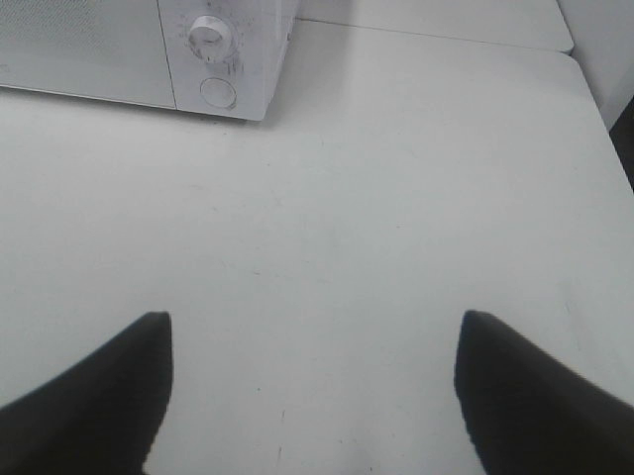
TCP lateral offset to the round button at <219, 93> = 9 cm to the left.
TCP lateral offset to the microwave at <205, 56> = 9 cm to the left.
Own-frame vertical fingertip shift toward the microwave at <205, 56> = Up.
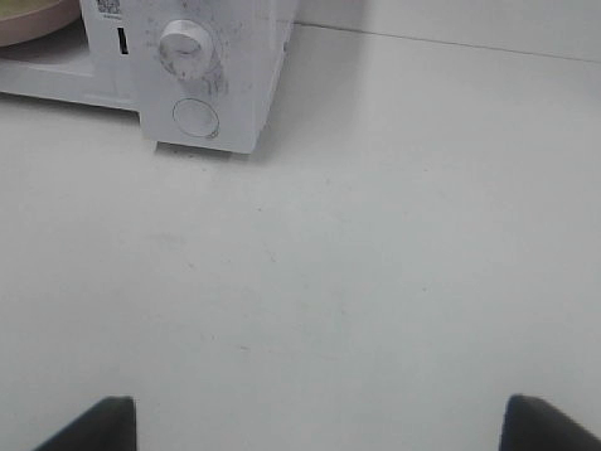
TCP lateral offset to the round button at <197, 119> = 9 cm to the left.
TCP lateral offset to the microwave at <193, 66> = 8 cm to the left.
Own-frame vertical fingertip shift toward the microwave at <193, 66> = Up.
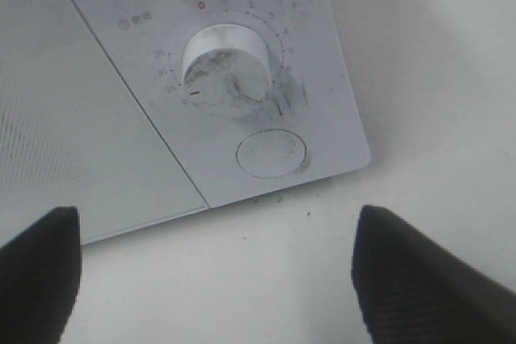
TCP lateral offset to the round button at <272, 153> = 3 cm to the right.
